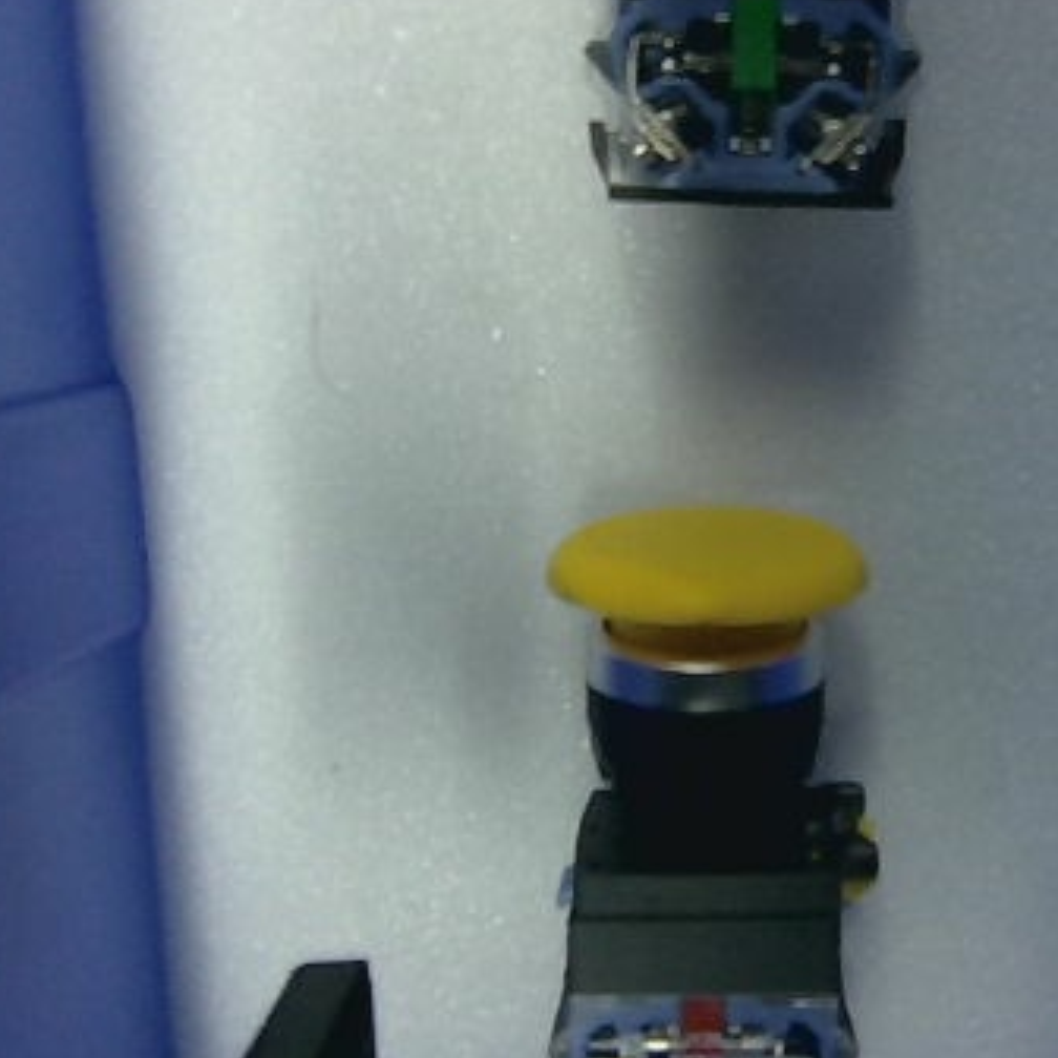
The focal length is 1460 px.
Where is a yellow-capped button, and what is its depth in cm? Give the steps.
Location: (681, 568)
Edges: (549, 566), (864, 566)
Size in pixels = 864 − 549 = 315 px
Real size ≈ 4.1 cm
Distance from the camera = focal length × real size ÷ size in pixels = 1460 × 4.1 ÷ 315 = 19.0 cm
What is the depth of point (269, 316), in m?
0.204
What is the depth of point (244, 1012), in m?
0.214
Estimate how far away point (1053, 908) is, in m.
0.217
